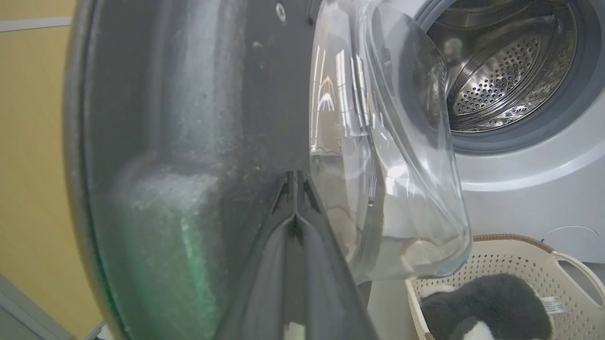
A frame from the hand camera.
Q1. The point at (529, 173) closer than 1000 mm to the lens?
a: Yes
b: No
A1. a

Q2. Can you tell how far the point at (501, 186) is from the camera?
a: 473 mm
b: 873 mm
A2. a

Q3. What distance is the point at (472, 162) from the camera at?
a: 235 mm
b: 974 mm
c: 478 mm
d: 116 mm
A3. c

